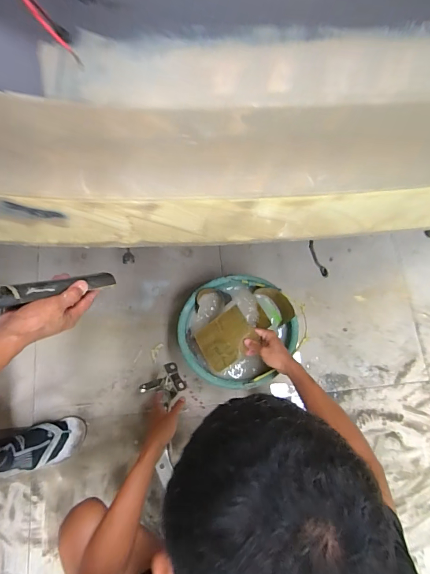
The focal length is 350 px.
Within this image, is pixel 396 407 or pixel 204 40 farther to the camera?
pixel 396 407

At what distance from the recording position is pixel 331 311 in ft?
3.62

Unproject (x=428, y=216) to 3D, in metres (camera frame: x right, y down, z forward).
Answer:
(0.276, -0.091, 0.450)

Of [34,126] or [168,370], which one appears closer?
[34,126]

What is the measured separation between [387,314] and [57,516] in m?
1.13

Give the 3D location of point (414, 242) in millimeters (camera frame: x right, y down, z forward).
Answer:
(651, -146, 1135)

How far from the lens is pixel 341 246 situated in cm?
114.3

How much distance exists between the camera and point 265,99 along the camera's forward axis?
0.868 feet

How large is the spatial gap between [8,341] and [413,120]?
485 mm

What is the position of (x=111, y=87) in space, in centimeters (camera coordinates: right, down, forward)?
(-7.6, -14.7, 25.6)

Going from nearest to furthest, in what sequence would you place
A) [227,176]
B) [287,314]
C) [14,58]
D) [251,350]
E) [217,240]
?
[14,58], [227,176], [217,240], [251,350], [287,314]

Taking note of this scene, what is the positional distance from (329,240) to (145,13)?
3.321ft

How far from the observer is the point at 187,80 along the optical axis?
25.5 cm

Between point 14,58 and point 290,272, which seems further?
point 290,272

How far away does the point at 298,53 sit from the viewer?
0.822 ft

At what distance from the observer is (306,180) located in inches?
13.85

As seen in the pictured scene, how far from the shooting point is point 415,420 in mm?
1039

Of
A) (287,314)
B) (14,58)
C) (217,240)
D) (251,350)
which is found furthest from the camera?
(287,314)

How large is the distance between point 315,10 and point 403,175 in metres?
0.19

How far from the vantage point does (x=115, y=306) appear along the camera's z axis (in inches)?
43.49

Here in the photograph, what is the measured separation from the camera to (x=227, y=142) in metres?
0.30

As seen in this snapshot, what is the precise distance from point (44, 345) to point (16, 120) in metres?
0.93

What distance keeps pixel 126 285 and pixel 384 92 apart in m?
0.96
